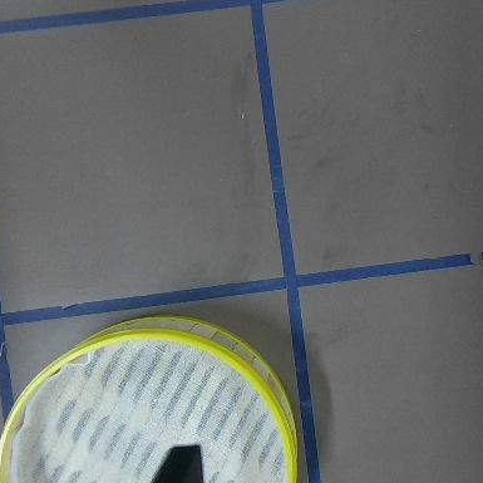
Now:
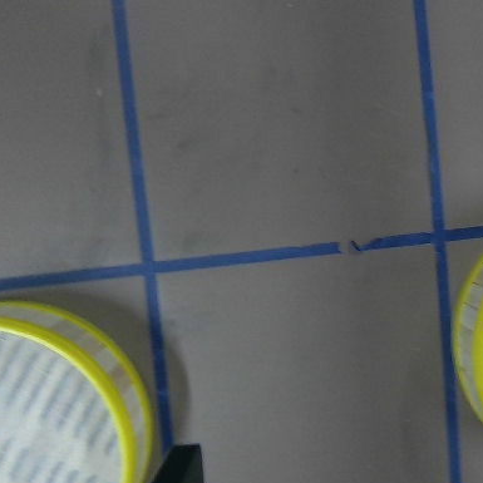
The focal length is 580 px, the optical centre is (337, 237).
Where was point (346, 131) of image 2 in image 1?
[475, 146]
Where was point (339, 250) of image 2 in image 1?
[471, 261]
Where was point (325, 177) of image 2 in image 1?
[456, 191]
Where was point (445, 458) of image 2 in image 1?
out of view
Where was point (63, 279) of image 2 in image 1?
[209, 294]
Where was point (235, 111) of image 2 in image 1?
[369, 130]
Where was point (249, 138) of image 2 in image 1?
[383, 155]
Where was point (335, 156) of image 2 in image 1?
[465, 170]
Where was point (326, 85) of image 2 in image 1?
[455, 104]
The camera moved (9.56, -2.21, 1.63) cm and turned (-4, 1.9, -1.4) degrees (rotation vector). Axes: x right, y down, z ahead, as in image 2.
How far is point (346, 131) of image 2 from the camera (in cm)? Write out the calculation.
Same point in image 1: (475, 146)
Lens distortion: small
With the camera's turn undone = (475, 146) rotated by (4, -1.9, 1.4) degrees = (459, 108)
Shift in x = 459 - 346 = 113 px
Pixels from centre = 459 - 337 = 122 px
Depth = (focal length × move right - pixels from centre × move ahead) / shift = (580 × 9.56 - 122 × 1.63) / 113 = (5544.8 - 198.86) / 113 = 5345.94 / 113 = 47.3 cm
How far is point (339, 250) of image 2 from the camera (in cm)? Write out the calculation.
Same point in image 1: (471, 261)
Lens distortion: small
With the camera's turn undone = (471, 261) rotated by (4, -1.9, 1.4) degrees = (451, 223)
Shift in x = 451 - 339 = 112 px
Pixels from centre = 451 - 337 = 114 px
Depth = (focal length × move right - pixels from centre × move ahead) / shift = (580 × 9.56 - 114 × 1.63) / 112 = (5544.8 - 185.82) / 112 = 5358.98 / 112 = 47.8 cm
